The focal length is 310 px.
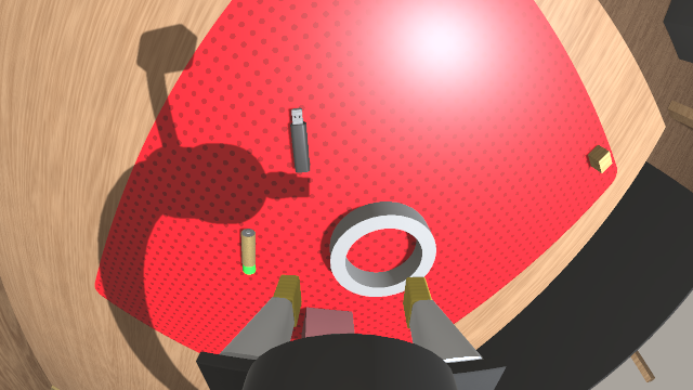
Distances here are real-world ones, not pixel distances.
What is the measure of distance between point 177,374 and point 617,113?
78.5 centimetres

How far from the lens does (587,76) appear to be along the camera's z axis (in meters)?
0.234

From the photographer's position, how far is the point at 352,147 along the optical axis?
260 millimetres

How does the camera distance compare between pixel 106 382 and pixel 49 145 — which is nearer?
pixel 49 145

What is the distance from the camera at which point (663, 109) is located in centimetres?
97.9

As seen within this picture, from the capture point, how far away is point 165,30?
0.198 meters

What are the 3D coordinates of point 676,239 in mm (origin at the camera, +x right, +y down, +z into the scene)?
(610, 83, 329)

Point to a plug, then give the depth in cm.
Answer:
(300,142), 24.5 cm

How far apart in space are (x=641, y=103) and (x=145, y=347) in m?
0.815

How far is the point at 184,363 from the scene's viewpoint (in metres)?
0.421

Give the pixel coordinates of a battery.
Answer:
[248,250]

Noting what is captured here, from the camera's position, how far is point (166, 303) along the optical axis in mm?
344

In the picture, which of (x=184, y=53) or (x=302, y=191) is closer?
(x=184, y=53)

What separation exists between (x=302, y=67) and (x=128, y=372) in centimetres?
66.8

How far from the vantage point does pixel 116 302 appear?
0.344m

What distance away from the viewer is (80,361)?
0.451 m

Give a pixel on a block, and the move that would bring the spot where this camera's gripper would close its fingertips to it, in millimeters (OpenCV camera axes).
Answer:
(600, 158), offset (279, -88, 111)

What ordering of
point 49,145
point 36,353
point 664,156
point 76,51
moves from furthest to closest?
point 664,156
point 36,353
point 49,145
point 76,51

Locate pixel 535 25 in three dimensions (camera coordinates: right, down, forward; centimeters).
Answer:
(16.9, -15.2, 21.1)

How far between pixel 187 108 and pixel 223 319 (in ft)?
0.883
